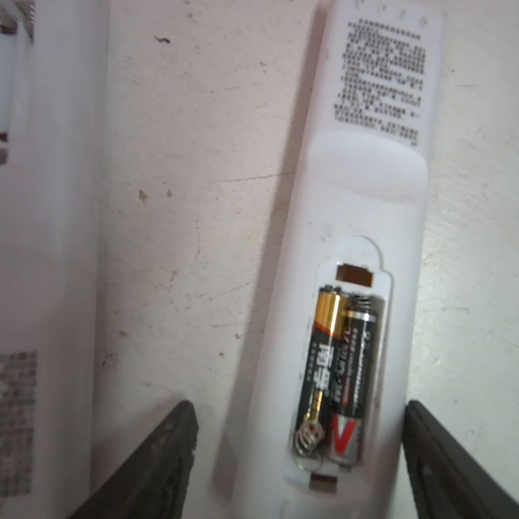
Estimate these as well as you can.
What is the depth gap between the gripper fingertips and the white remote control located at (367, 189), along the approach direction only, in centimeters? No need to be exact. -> About 4cm along the axis.
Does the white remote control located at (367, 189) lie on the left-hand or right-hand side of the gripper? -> Right, as far as I can tell.
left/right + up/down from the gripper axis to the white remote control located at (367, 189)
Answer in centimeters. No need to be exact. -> The gripper should go 2cm right and 6cm up.
